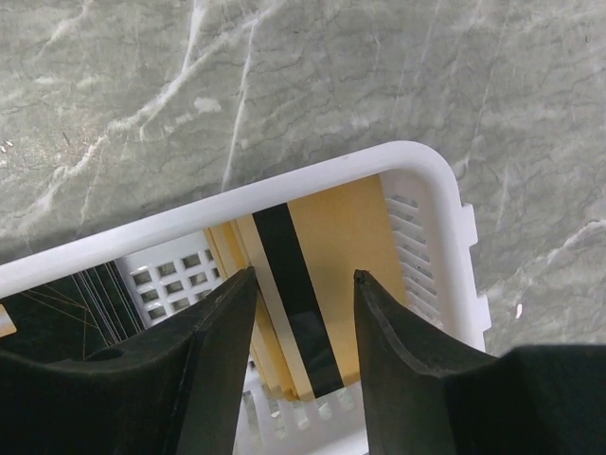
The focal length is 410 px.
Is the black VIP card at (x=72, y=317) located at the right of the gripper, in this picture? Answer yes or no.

no

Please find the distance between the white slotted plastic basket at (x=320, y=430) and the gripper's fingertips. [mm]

86mm

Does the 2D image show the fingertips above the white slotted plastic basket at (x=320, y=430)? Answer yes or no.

yes

